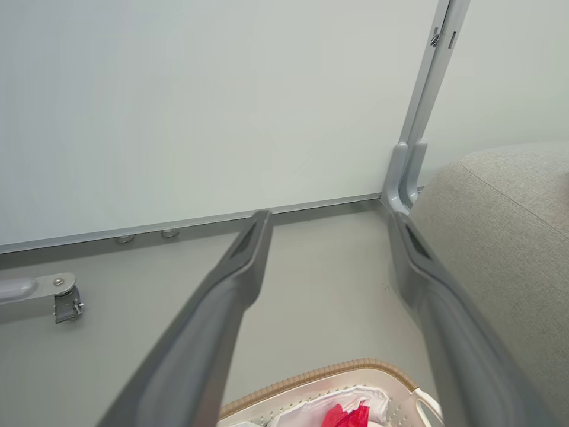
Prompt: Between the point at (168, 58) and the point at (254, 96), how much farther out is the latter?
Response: 7.2 cm.

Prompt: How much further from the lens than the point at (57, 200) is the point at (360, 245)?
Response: 17.5 cm.

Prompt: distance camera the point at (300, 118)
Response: 58.8 cm.

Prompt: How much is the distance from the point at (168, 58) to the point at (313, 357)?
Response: 54.7 cm.

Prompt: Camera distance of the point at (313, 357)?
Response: 51.1 cm.

